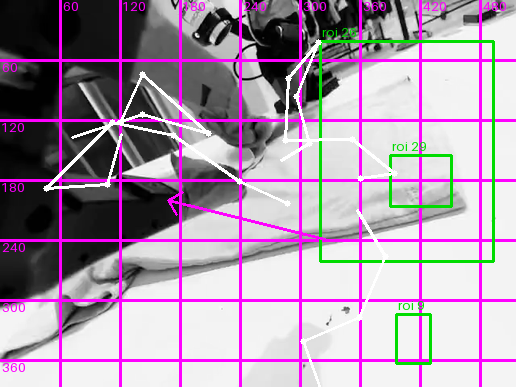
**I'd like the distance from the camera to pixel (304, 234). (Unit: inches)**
The depth is 12.2 in.

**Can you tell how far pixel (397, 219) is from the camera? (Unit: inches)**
Looks like 10.9 in.

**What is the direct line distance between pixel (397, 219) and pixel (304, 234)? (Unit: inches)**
Around 3.4 in, point to point.

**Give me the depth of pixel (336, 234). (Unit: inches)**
About 11.7 in.

